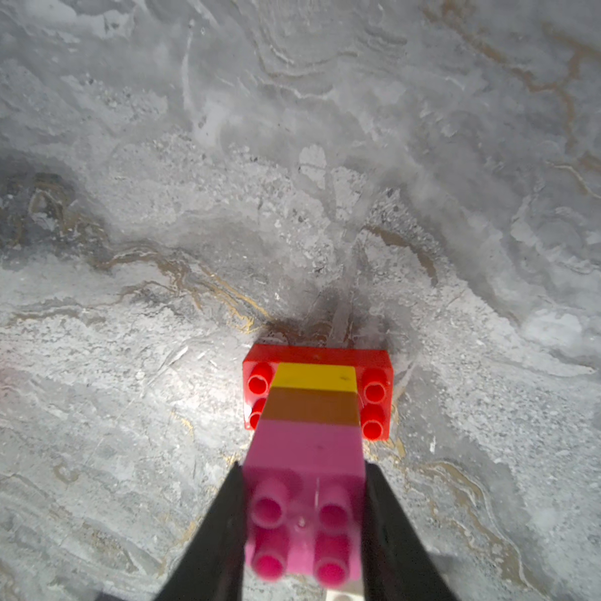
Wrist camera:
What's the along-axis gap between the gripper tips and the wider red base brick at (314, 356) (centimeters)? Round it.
Roughly 6cm ahead of the tips.
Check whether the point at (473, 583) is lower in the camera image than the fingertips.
Yes.
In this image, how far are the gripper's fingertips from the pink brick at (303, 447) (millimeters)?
Estimated at 11mm.
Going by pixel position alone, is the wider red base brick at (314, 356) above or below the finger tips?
The wider red base brick at (314, 356) appears above the finger tips in the image.
